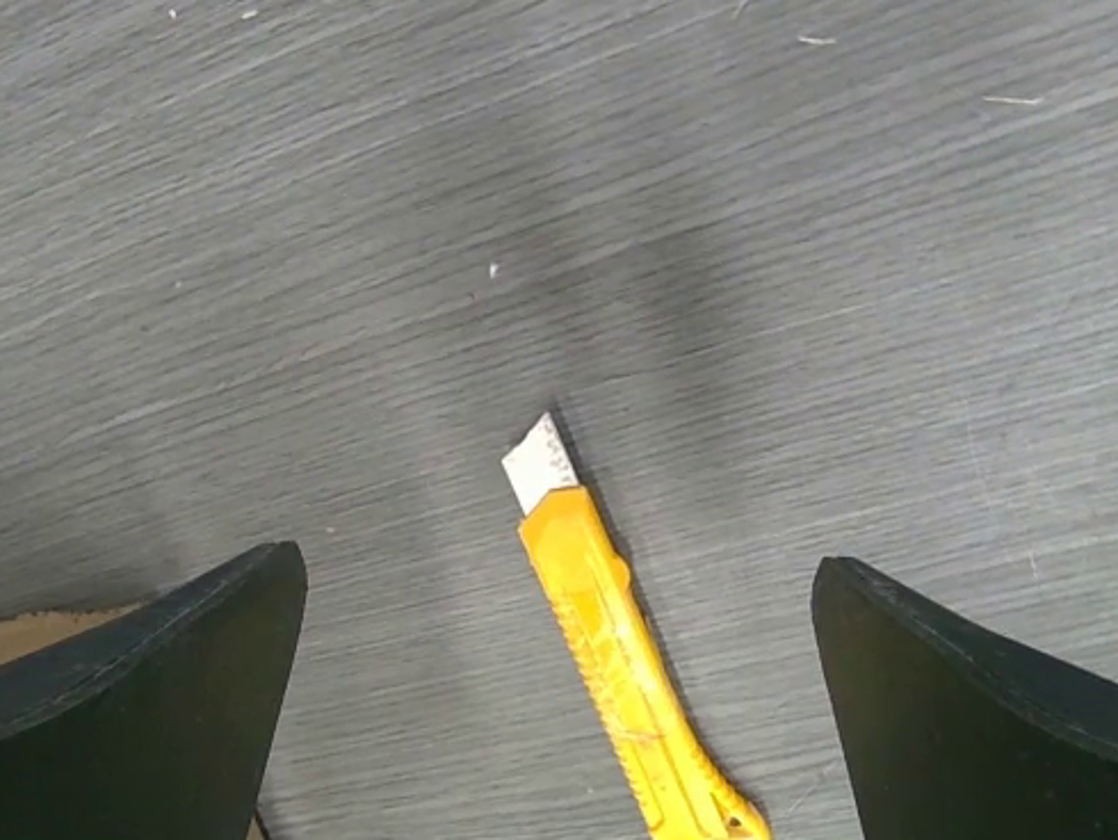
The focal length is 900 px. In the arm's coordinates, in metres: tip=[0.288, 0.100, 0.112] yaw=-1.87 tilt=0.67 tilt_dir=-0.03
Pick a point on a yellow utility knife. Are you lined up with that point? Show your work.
Yellow utility knife: pixel (706, 825)
Spot straight below the gripper: (633, 454)
Gap right in the picture ≈ 0.024 m
Gap up in the picture ≈ -0.108 m
Picture right, in the arm's axes = (cos(yaw), sin(yaw)) = (cos(-1.87), sin(-1.87)) = (-0.295, -0.956)
Picture up, in the arm's axes = (-sin(yaw), cos(yaw)) = (0.956, -0.295)
Move = gap right × picture right + gap up × picture up = 0.024 × (-0.295, -0.956) + (-0.108) × (0.956, -0.295) = (-0.110, 0.009) m
New position = tip + move = (0.288, 0.100) + (-0.110, 0.009) = (0.178, 0.109) m
Length of the move = √((-0.110)² + 0.009²) = 0.110 m
Lined up (within 0.02 m)? 0.110 ≥ 0.02, so no
